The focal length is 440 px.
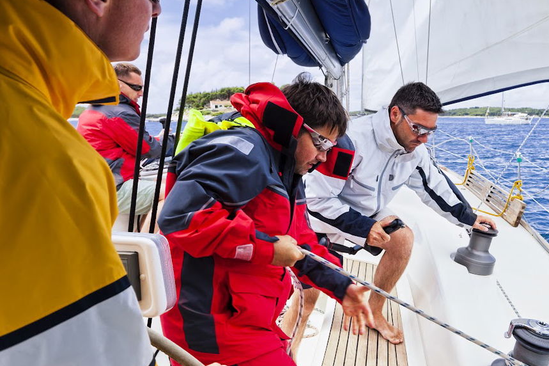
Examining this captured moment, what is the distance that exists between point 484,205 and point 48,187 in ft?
11.2

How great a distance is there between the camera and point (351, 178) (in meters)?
2.68

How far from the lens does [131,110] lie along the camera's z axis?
2.83 metres

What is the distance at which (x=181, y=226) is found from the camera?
4.44 feet

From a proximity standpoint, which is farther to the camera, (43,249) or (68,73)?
(68,73)

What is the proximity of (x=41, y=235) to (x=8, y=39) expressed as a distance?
0.75ft

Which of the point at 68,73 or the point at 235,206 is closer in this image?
the point at 68,73

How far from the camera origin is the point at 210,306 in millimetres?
1406

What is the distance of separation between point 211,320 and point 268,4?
1.42 meters

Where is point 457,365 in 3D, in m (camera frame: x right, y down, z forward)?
(0.64, 0.64, 1.42)

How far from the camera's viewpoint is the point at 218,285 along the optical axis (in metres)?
1.42

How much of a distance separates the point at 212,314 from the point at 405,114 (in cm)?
159

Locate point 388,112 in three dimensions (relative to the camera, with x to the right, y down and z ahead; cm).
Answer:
(67, -40, 252)

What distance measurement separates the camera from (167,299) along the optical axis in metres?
0.89

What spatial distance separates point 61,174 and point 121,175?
236cm

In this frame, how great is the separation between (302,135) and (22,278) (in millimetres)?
1182

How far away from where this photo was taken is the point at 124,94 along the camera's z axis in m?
2.74

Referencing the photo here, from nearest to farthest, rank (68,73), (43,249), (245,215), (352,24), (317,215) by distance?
(43,249), (68,73), (245,215), (317,215), (352,24)

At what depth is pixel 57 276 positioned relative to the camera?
517 mm

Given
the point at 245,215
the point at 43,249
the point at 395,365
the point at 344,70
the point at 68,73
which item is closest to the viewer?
the point at 43,249

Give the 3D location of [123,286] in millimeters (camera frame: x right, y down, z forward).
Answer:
(-171, 125, 563)

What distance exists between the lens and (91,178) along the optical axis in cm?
57

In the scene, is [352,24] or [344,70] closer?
[352,24]
